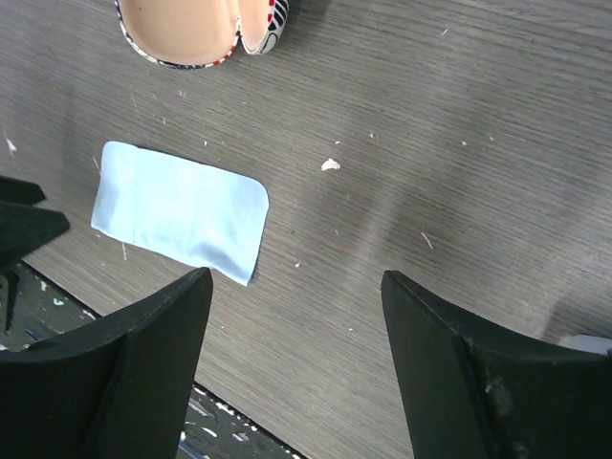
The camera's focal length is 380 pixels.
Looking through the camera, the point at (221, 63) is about 0.218 m away.
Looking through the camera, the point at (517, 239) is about 0.177 m away.
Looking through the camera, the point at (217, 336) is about 0.265 m away.
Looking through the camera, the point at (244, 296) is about 0.248 m away.
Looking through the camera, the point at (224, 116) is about 0.224 m away.
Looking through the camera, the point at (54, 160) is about 0.292 m away.
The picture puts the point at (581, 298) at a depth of 0.172 m.
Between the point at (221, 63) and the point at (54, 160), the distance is 0.169 m.
